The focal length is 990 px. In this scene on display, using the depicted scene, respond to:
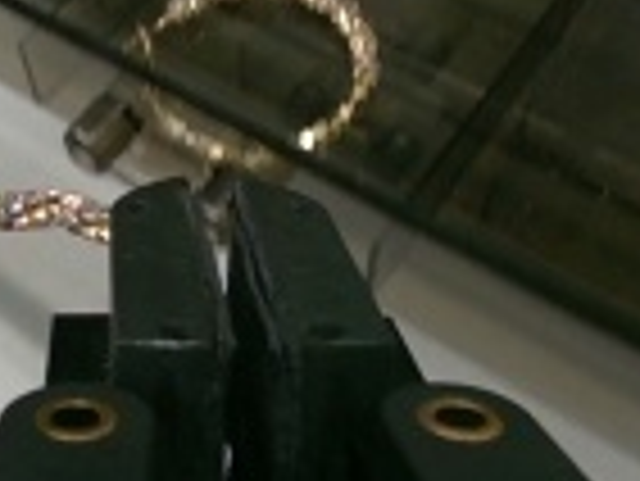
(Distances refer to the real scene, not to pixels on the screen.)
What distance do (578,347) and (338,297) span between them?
0.199 feet

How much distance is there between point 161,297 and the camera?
0.083 m

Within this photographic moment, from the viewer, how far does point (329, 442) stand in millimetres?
80

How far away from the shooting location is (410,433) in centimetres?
7.3

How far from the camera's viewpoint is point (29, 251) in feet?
0.792

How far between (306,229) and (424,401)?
0.026 meters

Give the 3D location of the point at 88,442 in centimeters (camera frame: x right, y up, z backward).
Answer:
(-1.6, -1.4, -6.7)

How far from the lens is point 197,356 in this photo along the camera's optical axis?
0.254 feet

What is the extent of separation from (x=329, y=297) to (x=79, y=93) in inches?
3.72

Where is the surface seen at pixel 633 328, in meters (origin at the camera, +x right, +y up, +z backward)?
(0.036, -0.010, -0.127)

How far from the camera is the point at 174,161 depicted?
15.8cm

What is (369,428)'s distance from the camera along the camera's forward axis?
0.250 feet

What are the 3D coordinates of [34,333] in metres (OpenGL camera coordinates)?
(-0.068, -0.022, -0.229)

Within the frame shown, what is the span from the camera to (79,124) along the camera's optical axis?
15.8 centimetres

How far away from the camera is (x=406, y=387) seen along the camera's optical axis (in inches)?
3.20
